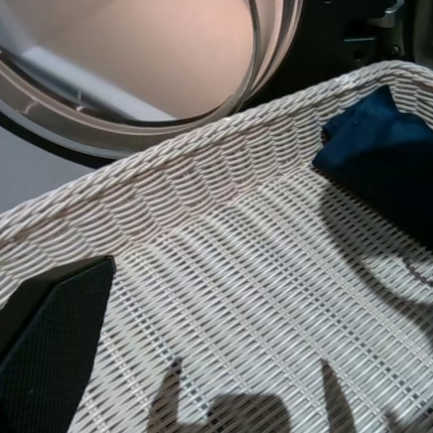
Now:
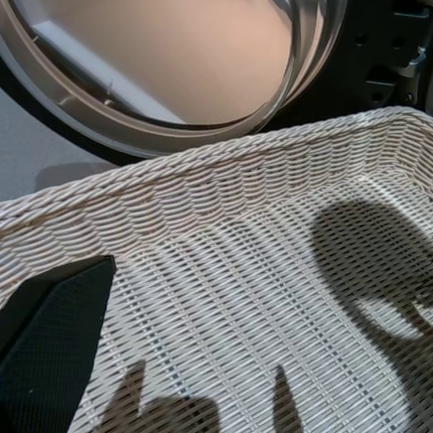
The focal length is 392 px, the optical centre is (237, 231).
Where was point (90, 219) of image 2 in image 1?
[75, 227]
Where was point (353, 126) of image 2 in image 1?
[336, 90]
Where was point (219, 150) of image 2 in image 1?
[196, 137]
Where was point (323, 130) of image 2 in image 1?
[304, 99]
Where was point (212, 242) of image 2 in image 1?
[205, 232]
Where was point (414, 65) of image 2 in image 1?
[392, 13]
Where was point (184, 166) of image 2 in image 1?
[161, 159]
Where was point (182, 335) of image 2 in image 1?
[186, 329]
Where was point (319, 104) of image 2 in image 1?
[300, 74]
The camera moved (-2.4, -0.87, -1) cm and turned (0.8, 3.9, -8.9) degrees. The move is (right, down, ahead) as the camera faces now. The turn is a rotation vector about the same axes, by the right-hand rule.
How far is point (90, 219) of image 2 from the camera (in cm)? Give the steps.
Same point in image 1: (75, 227)
Lens distortion: small
Without the rotation = (75, 227) rotated by (-0.8, -3.9, 8.9) degrees = (45, 205)
Disparity in x = 45 - 90 = -45 px
Pixels from centre = 45 - 237 = -192 px
Depth = (focal length × move right - pixels from centre × move ahead) / disparity = (392 × (-2.4) - (-192) × (-1)) / (-45) = (-940.8 - 192) / (-45) = -1132.8 / (-45) = 25.2 cm
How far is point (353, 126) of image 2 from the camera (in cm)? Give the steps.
Same point in image 1: (336, 90)
Lens distortion: small
Without the rotation = (336, 90) rotated by (-0.8, -3.9, 8.9) degrees = (327, 113)
Disparity in x = 327 - 353 = -26 px
Pixels from centre = 327 - 237 = 90 px
Depth = (focal length × move right - pixels from centre × move ahead) / disparity = (392 × (-2.4) - 90 × (-1)) / (-26) = (-940.8 - (-90)) / (-26) = -850.8 / (-26) = 32.7 cm
